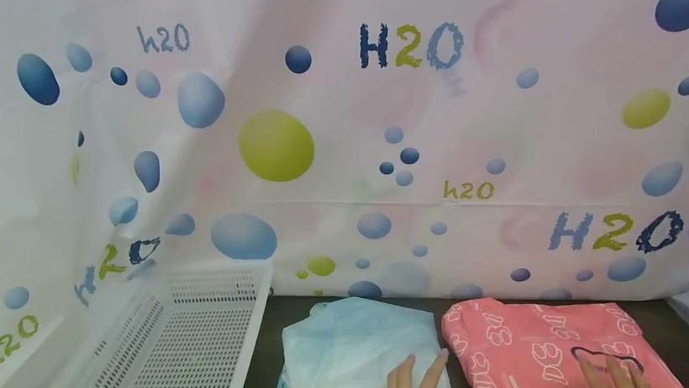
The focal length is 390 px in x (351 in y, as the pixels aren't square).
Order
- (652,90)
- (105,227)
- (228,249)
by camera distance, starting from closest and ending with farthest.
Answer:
(652,90) < (105,227) < (228,249)

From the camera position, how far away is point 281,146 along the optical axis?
2.088ft

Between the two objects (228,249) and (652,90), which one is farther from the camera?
(228,249)

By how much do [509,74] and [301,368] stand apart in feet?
1.82

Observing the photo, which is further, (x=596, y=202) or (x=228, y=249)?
(x=228, y=249)

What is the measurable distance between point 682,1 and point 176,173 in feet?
2.29

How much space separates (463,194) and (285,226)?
1.029 ft

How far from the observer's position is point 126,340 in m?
0.65

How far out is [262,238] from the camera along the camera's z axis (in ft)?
2.37

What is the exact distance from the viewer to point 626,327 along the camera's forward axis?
59.8 cm

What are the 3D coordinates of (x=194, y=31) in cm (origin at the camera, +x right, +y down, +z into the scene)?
(-18.8, -22.5, 51.6)

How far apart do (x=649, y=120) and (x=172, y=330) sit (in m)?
0.85

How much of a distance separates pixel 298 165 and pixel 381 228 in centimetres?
18.7

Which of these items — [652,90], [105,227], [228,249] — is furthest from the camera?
[228,249]

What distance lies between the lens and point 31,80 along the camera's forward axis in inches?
17.90

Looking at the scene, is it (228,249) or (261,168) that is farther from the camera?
(228,249)

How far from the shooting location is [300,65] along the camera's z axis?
571mm

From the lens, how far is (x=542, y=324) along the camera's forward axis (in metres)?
0.61

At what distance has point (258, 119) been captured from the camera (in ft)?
2.03

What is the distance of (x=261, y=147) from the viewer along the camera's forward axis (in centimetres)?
64.3

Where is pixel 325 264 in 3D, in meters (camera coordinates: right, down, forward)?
(-0.037, 0.150, 0.745)

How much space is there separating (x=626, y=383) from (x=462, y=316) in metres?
0.24

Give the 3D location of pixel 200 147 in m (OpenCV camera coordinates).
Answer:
(-0.238, -0.083, 0.657)
